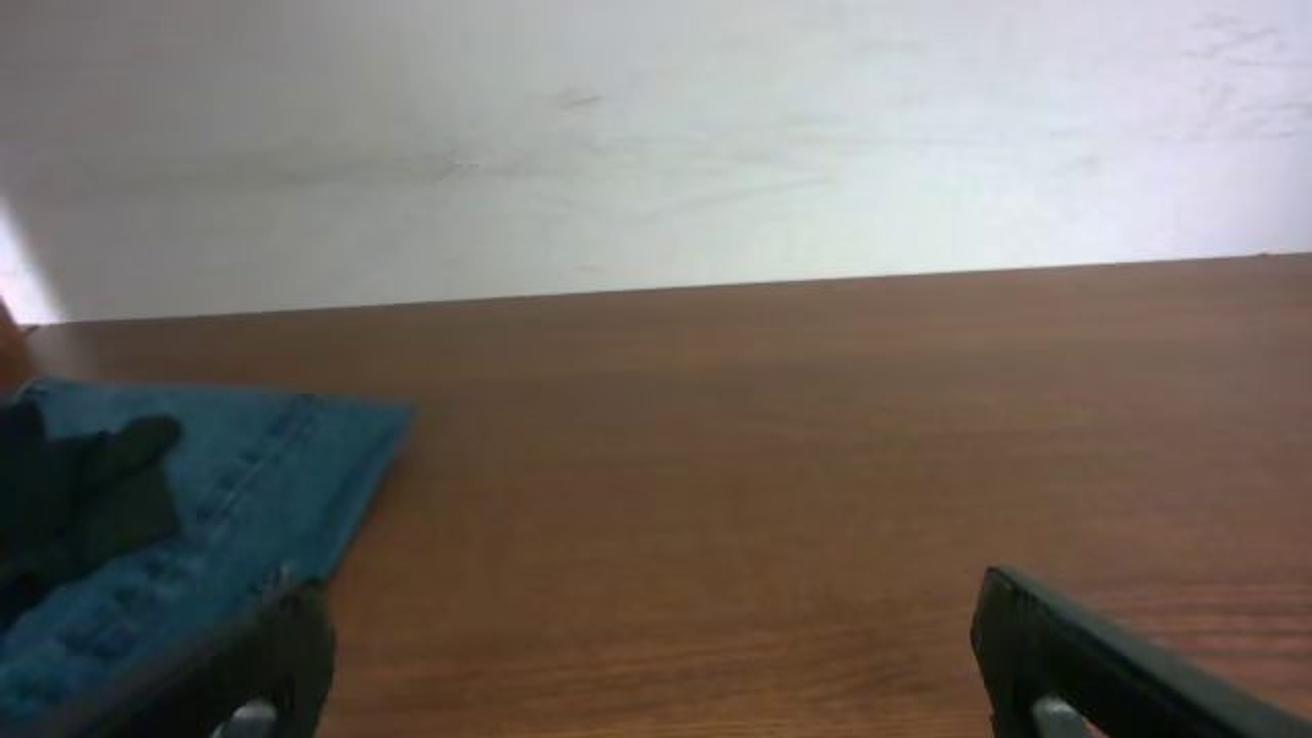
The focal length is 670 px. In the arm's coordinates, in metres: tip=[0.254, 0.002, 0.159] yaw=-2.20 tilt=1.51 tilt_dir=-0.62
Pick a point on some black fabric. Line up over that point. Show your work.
Black fabric: pixel (89, 511)
Going straight down, the gripper lands: below the image
Gap right in the image ≈ -0.258 m
Gap up in the image ≈ 0.157 m
Image right, in the arm's axes = (cos(yaw), sin(yaw)) = (cos(-2.20), sin(-2.20)) = (-0.589, -0.808)
Image up, in the arm's axes = (-sin(yaw), cos(yaw)) = (0.808, -0.589)
Move = gap right * image right + gap up * image up = -0.258 * (-0.589, -0.808) + 0.157 * (0.808, -0.589) = (0.279, 0.116) m
Target = tip + move = (0.254, 0.002) + (0.279, 0.116) = (0.533, 0.118) m
Length of the move = sqrt(0.279^2 + 0.116^2) = 0.302 m
Already lined up (within 0.02 m)? 0.302 >= 0.02, so no
